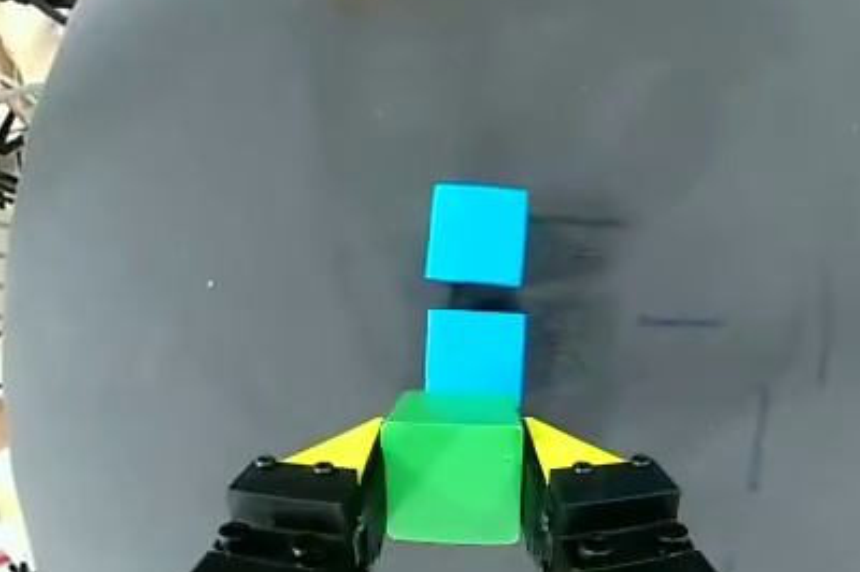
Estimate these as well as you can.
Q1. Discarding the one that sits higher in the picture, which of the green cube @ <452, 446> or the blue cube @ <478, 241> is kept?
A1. the green cube

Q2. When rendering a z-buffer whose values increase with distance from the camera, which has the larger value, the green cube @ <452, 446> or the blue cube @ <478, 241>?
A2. the blue cube

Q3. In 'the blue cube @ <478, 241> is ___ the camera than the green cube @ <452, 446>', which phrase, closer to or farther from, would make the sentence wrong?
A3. closer to

